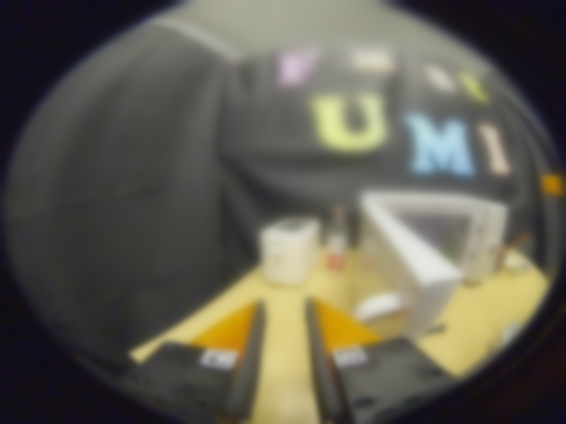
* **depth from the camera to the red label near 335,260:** 21 inches
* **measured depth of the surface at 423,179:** 26 inches
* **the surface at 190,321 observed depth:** 13 inches
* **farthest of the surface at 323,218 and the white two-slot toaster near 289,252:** the surface at 323,218
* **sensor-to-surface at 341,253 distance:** 21 inches
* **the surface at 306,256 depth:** 21 inches
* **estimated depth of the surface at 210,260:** 32 inches
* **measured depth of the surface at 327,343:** 3 inches
